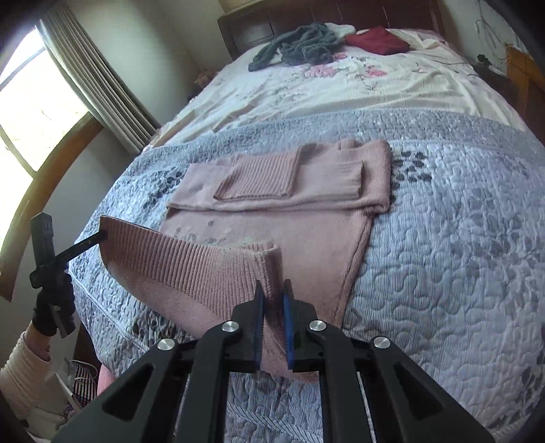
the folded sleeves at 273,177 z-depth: 15.7 in
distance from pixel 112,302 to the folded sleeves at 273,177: 19.1 in
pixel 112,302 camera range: 15.1 in
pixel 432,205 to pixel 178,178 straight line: 25.1 in
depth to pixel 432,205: 9.2 in
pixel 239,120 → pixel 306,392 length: 29.0 in
